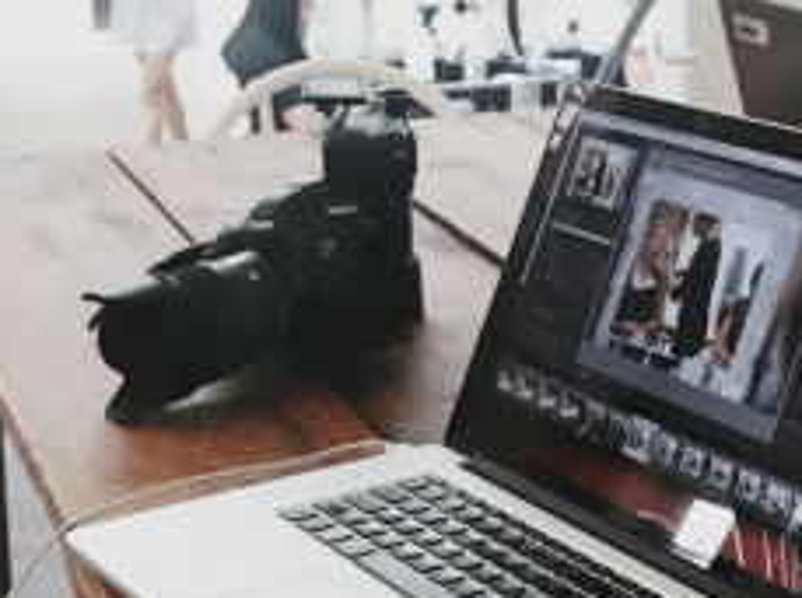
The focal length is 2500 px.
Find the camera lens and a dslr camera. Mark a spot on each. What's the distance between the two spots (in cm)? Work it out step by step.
Camera lens: at (187, 333), depth: about 146.3 cm
Dslr camera: at (281, 271), depth: about 151.5 cm
Offset across the image: about 6.7 cm
Depth offset = 151.5 - 146.3 = 5.2 cm
Distance = sqrt(offset across the image^2 + depth offset^2) = sqrt(6.7^2 + 5.2^2) = 8.5 cm
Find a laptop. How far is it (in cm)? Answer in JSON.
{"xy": [611, 459], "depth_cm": 131.3}
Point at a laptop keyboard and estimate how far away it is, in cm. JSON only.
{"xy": [509, 582], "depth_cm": 124.6}
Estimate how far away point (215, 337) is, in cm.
148.0
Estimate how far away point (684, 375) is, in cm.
128.0
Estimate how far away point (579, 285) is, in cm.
134.8
